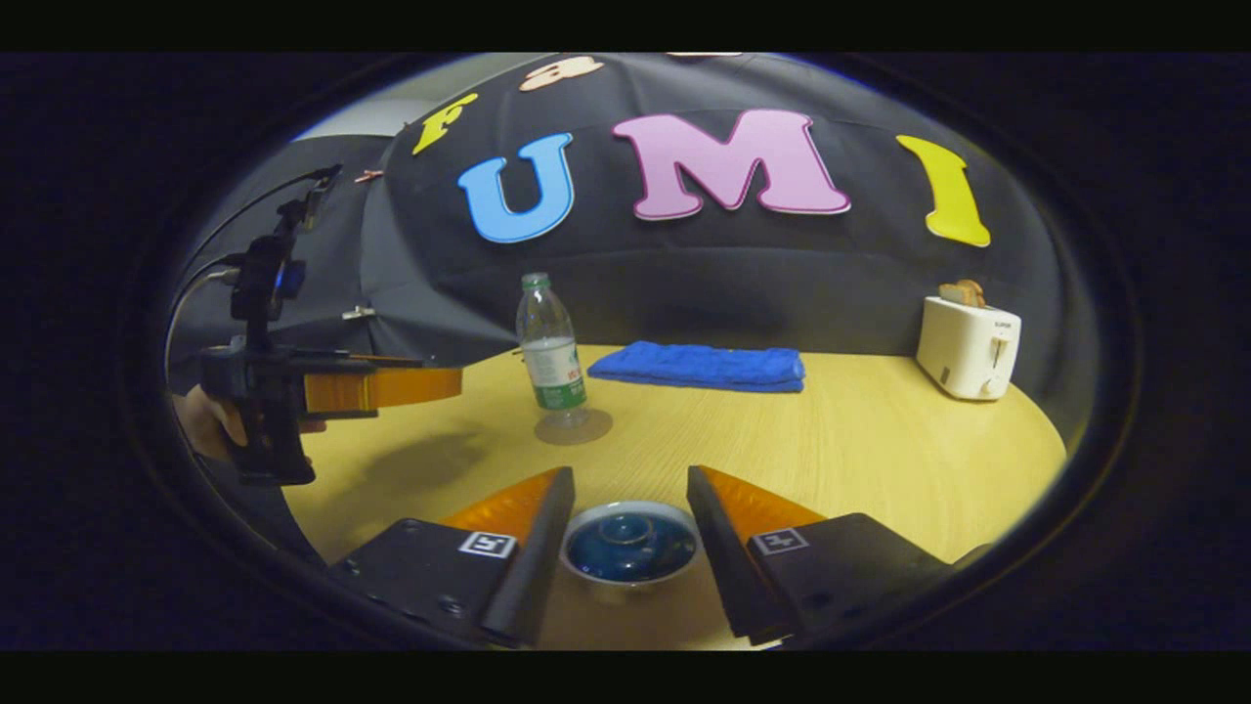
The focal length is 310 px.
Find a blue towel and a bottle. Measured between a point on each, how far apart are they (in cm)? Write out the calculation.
Blue towel: pixel (675, 365), depth ~ 53.7 cm
Bottle: pixel (544, 326), depth ~ 34.3 cm
Gap across the image ~ 18.5 cm
Depth gap = 53.7 - 34.3 = 19.4 cm
Distance = sqrt(gap across the image**2 + depth gap**2) = sqrt(18.5**2 + 19.4**2) = 26.8 cm
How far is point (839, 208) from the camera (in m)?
0.380
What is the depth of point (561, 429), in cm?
39.1
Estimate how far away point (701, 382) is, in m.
0.475
